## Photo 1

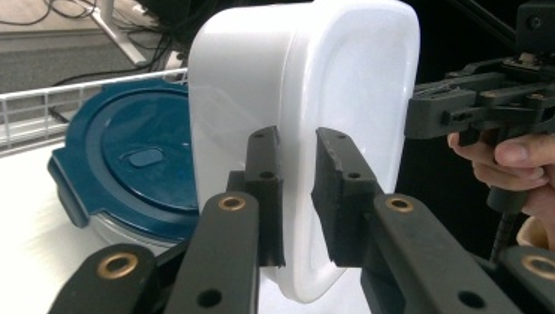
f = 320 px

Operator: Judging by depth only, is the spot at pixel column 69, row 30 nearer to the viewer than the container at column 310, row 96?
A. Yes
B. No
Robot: B
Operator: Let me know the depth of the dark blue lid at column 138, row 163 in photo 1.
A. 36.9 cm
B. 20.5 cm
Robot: B
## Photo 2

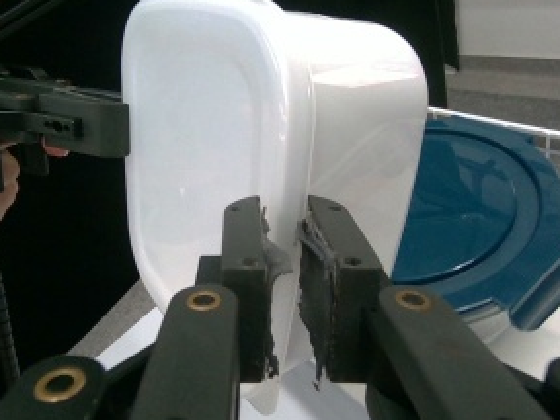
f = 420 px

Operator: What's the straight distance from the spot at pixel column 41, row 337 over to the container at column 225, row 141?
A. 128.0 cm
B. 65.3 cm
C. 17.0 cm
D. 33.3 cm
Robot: A
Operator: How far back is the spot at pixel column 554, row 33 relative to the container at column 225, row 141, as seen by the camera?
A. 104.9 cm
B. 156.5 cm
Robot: B
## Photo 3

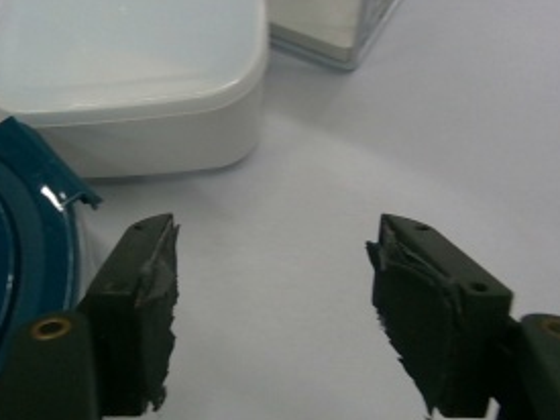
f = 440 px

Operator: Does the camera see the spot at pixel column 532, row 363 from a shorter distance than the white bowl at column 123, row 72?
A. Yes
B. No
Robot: A
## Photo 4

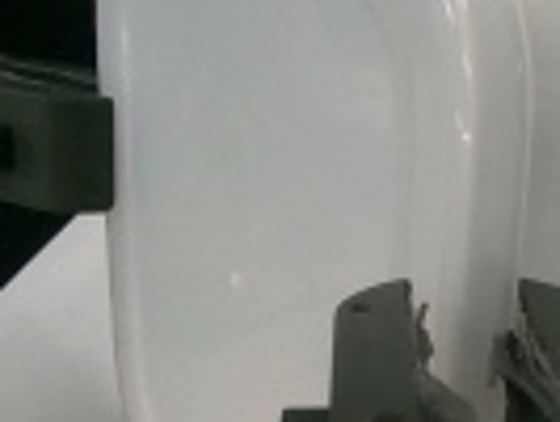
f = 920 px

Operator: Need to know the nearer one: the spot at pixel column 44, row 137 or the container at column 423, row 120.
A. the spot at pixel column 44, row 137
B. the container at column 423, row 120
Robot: B
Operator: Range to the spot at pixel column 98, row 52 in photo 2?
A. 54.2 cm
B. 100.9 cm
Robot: B
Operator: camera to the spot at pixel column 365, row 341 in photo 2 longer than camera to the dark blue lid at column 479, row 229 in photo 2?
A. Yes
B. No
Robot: B
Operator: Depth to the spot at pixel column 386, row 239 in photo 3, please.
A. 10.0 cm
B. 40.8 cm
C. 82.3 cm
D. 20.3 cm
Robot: A
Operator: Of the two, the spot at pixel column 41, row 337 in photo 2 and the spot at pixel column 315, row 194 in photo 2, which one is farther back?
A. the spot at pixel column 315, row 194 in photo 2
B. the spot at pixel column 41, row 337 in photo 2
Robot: B
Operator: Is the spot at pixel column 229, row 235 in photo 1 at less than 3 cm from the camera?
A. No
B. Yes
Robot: A
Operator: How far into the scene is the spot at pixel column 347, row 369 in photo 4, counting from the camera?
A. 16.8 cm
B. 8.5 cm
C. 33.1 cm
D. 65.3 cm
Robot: B
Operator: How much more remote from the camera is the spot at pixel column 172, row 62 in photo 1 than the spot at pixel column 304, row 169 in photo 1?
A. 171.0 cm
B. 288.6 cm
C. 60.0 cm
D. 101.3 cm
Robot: A
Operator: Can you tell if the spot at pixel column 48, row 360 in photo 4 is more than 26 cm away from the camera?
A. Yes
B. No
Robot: A
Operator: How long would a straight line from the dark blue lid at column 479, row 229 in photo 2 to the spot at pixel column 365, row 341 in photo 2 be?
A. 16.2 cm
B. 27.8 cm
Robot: A
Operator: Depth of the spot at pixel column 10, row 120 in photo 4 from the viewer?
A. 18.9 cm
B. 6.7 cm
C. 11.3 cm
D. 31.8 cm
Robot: A
